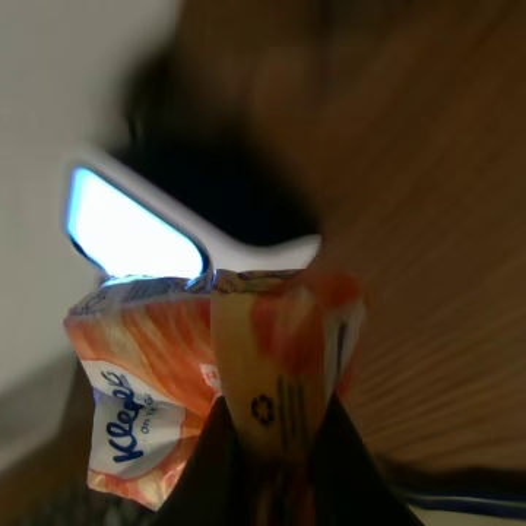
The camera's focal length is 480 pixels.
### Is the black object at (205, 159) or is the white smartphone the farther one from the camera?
black object

